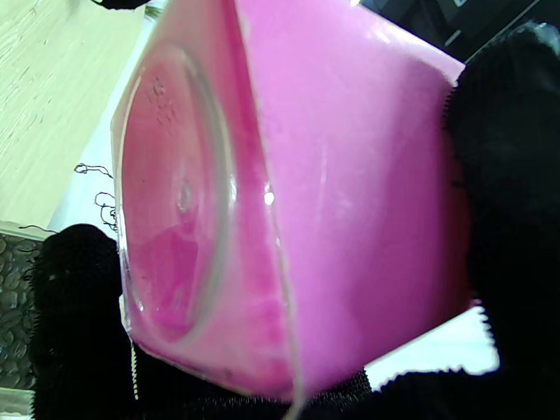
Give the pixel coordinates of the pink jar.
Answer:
[292, 203]

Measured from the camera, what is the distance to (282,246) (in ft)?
0.20

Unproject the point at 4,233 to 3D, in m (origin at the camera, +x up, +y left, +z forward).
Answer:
(-0.015, 0.172, 0.184)

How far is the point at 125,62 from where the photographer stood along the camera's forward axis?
2.388 ft

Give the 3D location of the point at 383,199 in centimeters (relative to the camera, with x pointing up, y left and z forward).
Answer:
(0.2, -2.2, 7.0)

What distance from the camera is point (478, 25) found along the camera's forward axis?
2.85 m

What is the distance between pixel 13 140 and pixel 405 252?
0.39 m

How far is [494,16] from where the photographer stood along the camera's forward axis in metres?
2.72

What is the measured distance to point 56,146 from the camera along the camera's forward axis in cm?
43.2

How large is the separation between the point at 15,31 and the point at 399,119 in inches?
13.34

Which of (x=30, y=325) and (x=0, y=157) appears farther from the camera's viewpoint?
(x=0, y=157)

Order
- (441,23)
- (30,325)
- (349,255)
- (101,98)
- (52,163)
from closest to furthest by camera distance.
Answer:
1. (349,255)
2. (30,325)
3. (52,163)
4. (101,98)
5. (441,23)

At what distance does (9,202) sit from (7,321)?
0.779 ft

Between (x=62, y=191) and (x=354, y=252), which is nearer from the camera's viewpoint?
(x=354, y=252)

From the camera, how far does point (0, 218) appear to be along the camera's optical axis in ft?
1.05

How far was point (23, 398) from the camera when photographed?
0.550 feet

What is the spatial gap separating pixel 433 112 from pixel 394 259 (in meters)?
0.04

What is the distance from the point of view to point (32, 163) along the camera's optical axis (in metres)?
0.36
